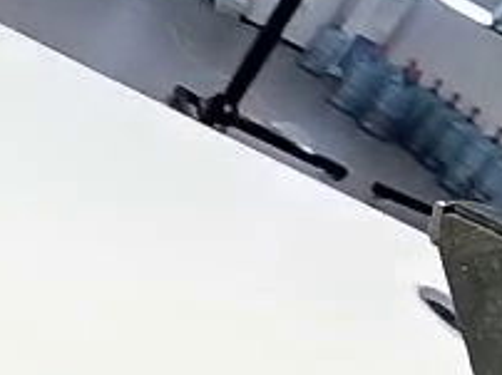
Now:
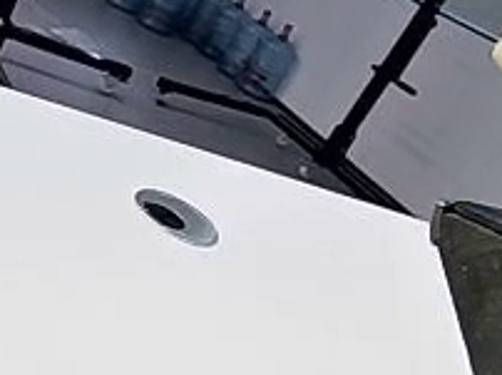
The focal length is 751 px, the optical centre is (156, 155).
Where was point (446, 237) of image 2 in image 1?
on the gripper
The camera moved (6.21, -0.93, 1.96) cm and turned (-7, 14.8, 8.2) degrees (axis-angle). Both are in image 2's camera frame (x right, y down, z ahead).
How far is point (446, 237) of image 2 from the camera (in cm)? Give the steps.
In image 1: it moves with the camera, so can't triangulate
Depth ≈ 9.7 cm
